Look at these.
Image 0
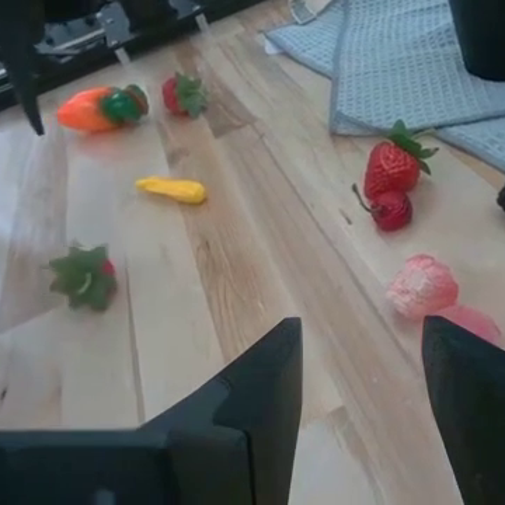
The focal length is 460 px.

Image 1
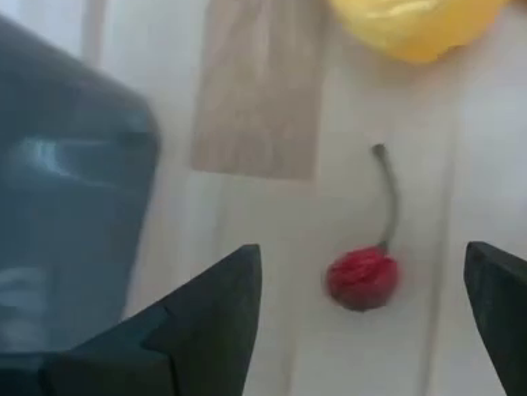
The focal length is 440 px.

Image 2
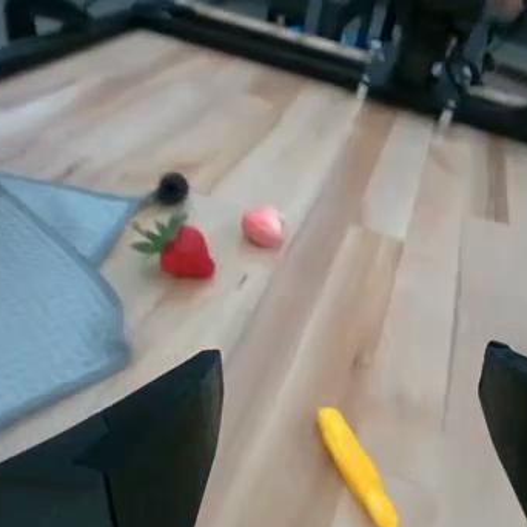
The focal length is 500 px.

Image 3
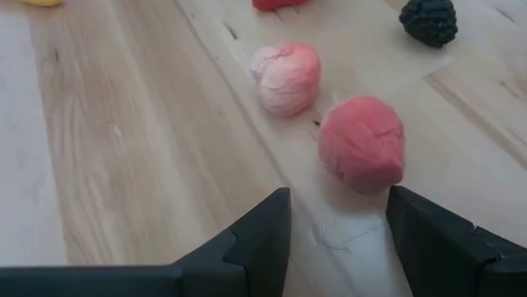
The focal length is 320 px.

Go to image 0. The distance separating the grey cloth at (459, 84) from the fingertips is 0.29 m.
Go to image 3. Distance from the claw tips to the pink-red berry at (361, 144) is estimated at 0.02 m.
